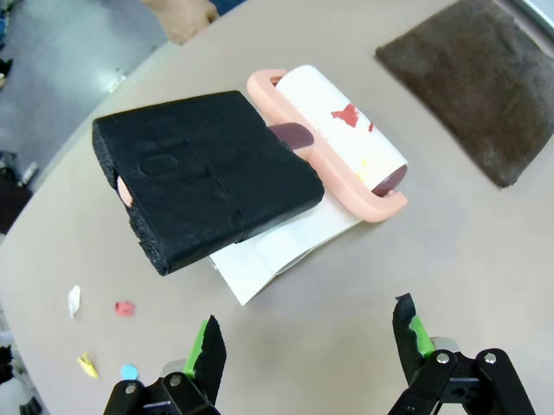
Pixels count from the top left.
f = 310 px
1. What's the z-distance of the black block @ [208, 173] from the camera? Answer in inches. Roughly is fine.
about 5 in
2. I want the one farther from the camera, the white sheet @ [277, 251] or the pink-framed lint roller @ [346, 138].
the pink-framed lint roller
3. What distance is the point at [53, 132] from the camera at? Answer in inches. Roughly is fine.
about 65 in
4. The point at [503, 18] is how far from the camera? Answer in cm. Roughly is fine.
about 22 cm
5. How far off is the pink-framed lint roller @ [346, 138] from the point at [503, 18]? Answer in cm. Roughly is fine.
about 25 cm
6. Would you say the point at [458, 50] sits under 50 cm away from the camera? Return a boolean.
true
